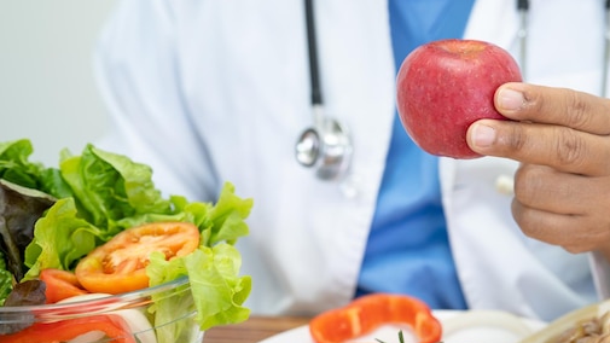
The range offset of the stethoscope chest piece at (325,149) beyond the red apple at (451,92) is 222 mm.
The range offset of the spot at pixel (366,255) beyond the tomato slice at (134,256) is 242 mm.
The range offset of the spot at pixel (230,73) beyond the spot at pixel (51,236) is 275 mm.
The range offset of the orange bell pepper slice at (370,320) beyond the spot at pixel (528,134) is 139 mm.
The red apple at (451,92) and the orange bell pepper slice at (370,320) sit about 207 mm from each other.
